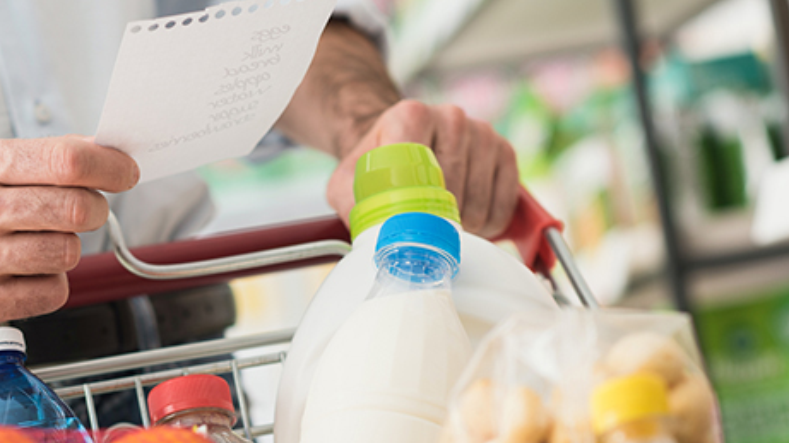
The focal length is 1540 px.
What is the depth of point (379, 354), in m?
0.812
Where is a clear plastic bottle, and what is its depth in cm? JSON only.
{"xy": [387, 366], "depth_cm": 80.4}
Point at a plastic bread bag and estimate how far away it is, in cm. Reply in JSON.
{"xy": [558, 389], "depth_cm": 68.2}
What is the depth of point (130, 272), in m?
1.091
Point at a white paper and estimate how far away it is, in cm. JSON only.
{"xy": [211, 79], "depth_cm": 86.8}
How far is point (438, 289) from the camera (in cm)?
83.9
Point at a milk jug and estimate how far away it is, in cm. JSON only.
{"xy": [355, 274], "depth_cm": 89.4}
